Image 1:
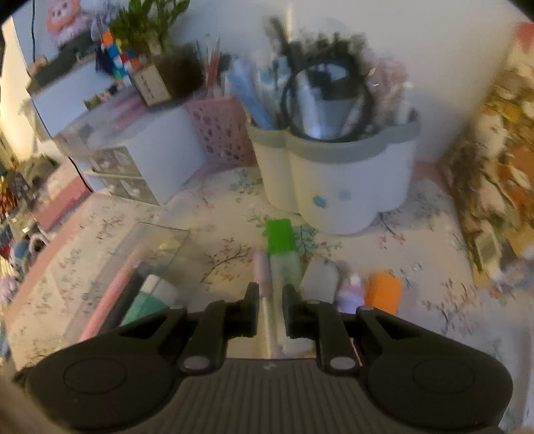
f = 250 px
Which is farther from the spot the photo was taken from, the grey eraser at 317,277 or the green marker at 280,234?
green marker
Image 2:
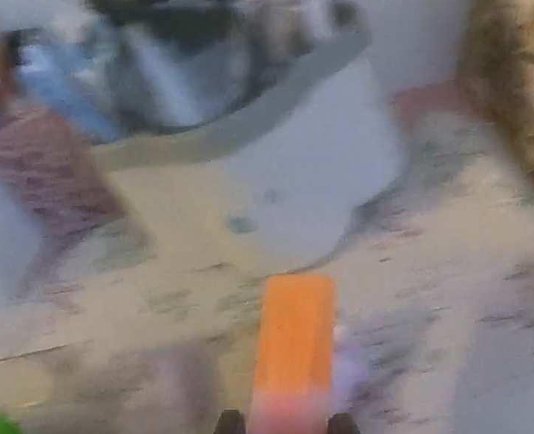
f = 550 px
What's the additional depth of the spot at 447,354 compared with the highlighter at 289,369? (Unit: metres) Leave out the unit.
0.061
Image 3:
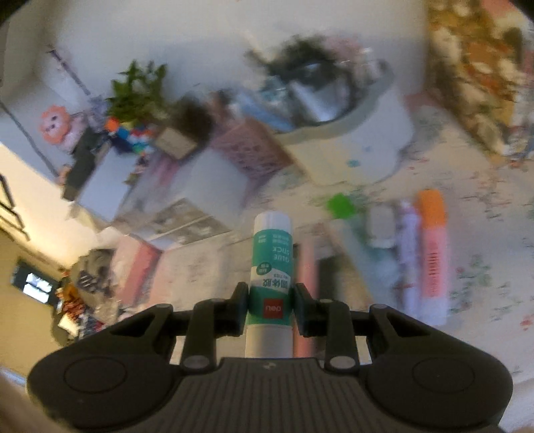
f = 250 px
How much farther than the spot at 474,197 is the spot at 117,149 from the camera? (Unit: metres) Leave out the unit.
0.187
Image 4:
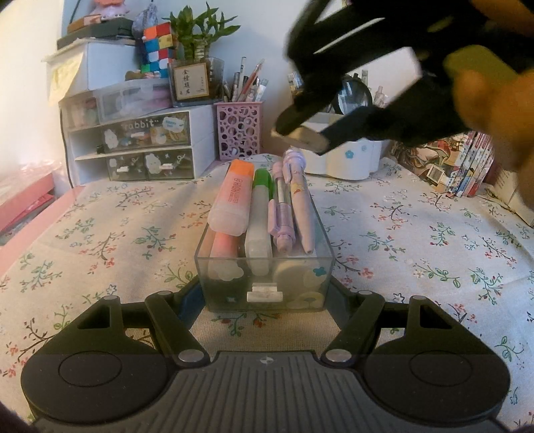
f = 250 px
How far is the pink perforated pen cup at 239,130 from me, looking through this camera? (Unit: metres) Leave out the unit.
0.377
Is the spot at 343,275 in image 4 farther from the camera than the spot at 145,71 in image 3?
No
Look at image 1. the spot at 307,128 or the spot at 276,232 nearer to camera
spot at 307,128
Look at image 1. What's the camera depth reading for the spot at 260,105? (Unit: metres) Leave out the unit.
0.166
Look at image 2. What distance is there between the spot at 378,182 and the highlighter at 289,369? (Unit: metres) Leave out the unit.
0.150
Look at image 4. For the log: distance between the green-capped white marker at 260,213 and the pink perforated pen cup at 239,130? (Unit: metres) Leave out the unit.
0.268
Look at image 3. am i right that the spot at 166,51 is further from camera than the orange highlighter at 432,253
Yes
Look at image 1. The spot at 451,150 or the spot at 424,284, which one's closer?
spot at 424,284
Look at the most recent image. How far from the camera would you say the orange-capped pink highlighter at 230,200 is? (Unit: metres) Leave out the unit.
0.153
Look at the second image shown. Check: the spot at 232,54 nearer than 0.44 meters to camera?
Yes
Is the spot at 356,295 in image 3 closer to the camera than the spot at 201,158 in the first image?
Yes
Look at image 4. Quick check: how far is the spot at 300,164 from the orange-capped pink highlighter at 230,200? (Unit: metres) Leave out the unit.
0.083
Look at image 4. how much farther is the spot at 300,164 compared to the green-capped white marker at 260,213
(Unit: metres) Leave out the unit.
0.054
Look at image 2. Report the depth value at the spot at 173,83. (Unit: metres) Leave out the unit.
0.224
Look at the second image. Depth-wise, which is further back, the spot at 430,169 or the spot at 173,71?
spot at 430,169
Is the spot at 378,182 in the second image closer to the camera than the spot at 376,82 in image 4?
Yes
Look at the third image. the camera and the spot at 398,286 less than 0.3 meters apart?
Yes
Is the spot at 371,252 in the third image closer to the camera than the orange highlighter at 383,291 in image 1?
No
